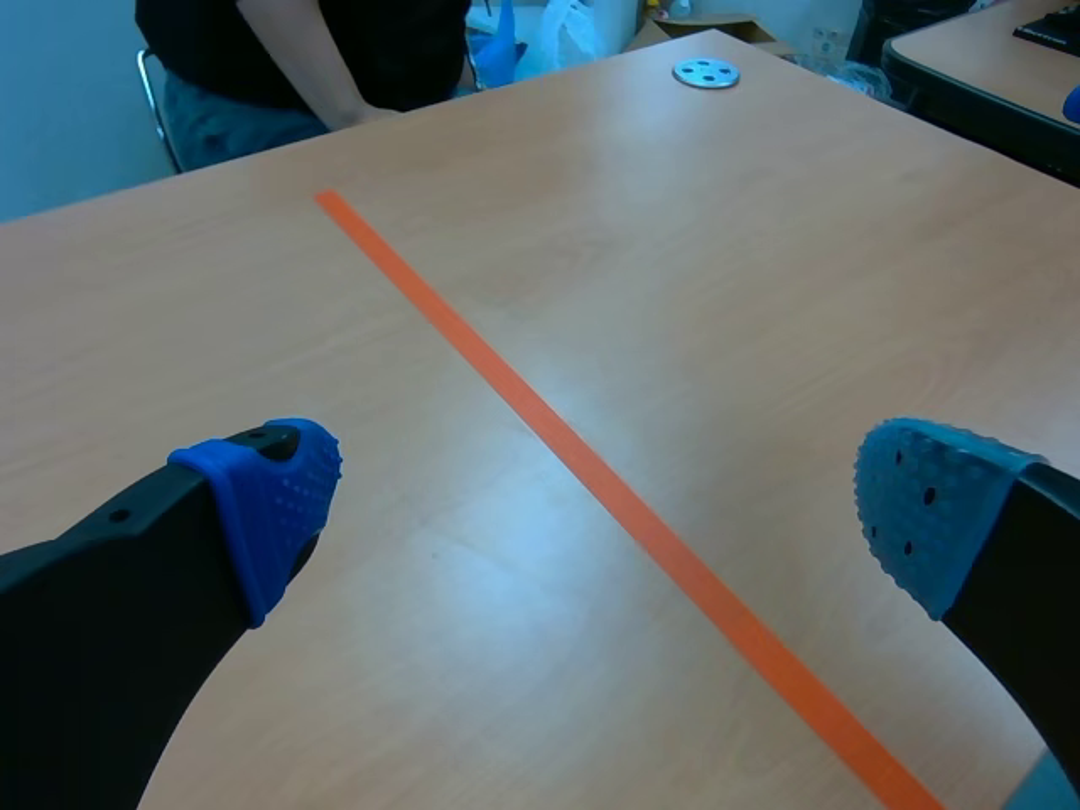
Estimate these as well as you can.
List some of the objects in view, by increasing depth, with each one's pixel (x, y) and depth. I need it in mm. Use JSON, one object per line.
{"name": "orange tape strip", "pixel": [765, 652], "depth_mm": 318}
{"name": "round metal disc", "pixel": [709, 73], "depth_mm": 759}
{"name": "white plastic bag", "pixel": [567, 34], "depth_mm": 1954}
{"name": "cardboard box", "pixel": [748, 29], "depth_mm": 2202}

